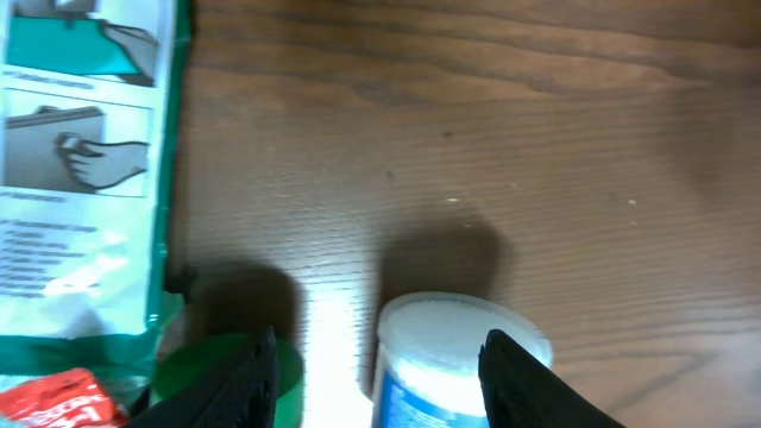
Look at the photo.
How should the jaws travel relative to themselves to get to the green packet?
Left: 0.118 m, up: 0.063 m, forward: 0.098 m
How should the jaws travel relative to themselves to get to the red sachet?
Left: 0.129 m, down: 0.065 m, forward: 0.036 m
